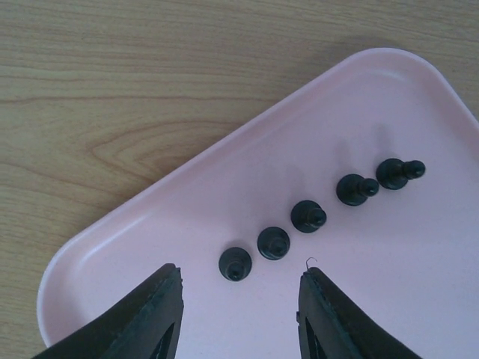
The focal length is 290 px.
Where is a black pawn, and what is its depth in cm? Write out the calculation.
Pixel: (394, 172)
Edge pixels: (376, 172), (420, 176)
Apparent size = √((420 - 376)² + (176 - 172)²) = 44 px
Real size ≈ 2.2 cm
Distance = focal length × real size / apparent size = 290 × 2.2 / 44 = 14.5 cm
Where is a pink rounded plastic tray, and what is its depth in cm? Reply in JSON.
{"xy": [401, 250], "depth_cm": 14.4}
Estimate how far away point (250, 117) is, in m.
0.151
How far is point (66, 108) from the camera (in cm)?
15.0
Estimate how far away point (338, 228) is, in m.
0.144
